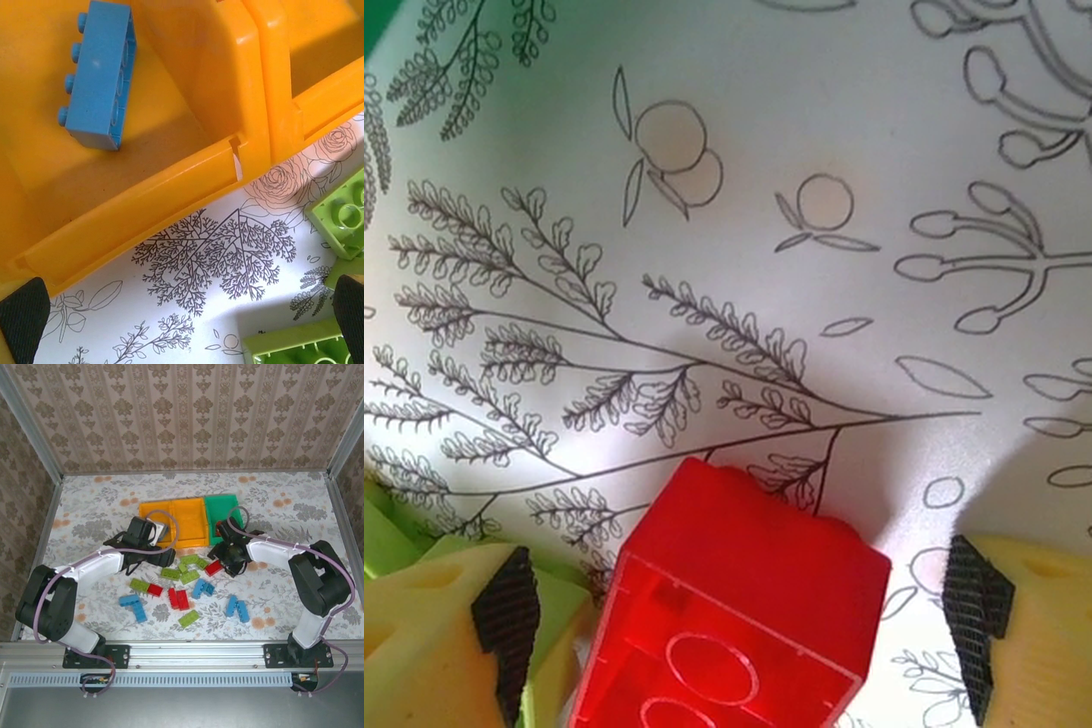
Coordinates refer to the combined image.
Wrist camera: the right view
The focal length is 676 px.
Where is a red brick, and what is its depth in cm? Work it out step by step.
Position in the image: (746, 565)
Edges: (611, 585), (870, 662)
Span in the image = sqrt((870 - 611)**2 + (662 - 585)**2) = 270 px
True span ~ 3.3 cm
Distance from the camera = focal length * true span / span in the image = 676 * 3.3 / 270 = 8.3 cm
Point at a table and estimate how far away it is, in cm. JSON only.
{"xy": [1041, 247], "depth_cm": 7.1}
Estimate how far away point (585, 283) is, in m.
0.10
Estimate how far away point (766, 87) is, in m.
0.07
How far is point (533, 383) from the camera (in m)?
0.11
